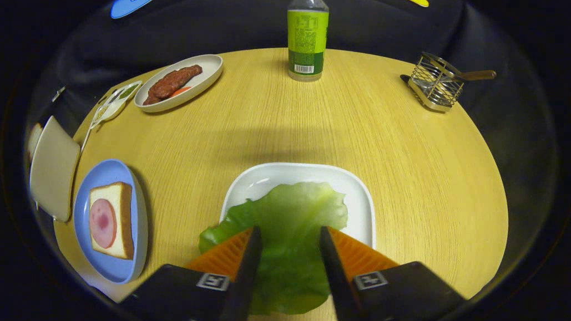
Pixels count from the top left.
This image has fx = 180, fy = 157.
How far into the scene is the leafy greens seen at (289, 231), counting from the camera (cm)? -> 14.1
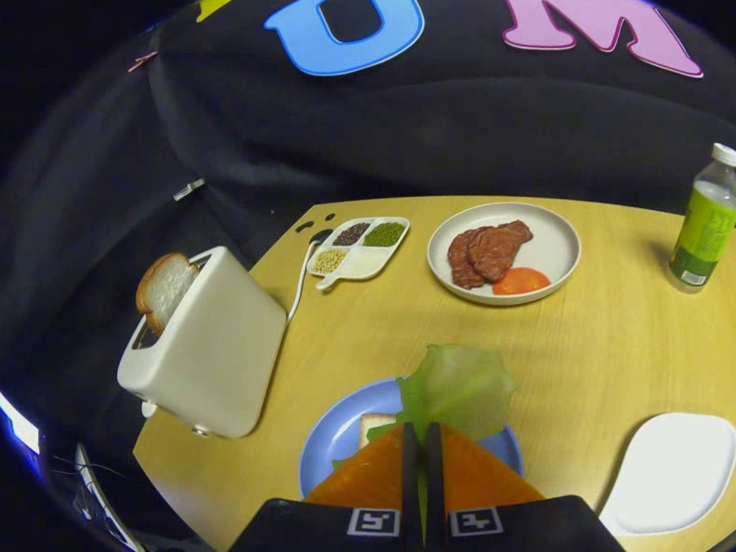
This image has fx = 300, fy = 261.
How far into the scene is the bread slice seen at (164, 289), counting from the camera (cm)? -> 29.2
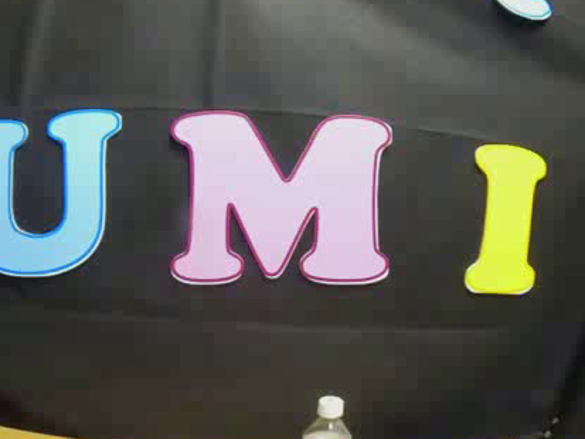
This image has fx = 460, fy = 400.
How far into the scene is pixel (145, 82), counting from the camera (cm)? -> 75.2
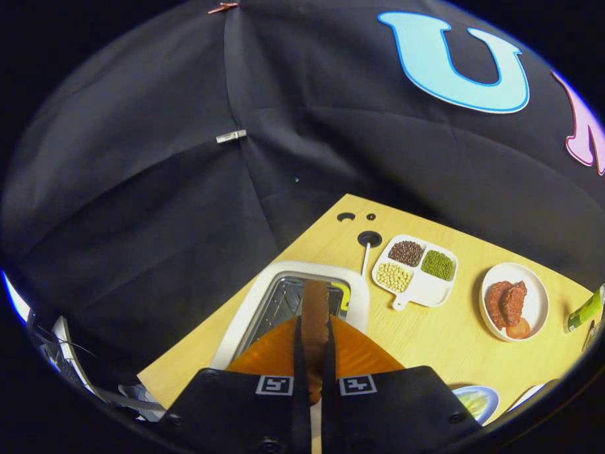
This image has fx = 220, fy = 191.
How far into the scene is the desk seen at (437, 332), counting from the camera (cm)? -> 26.4
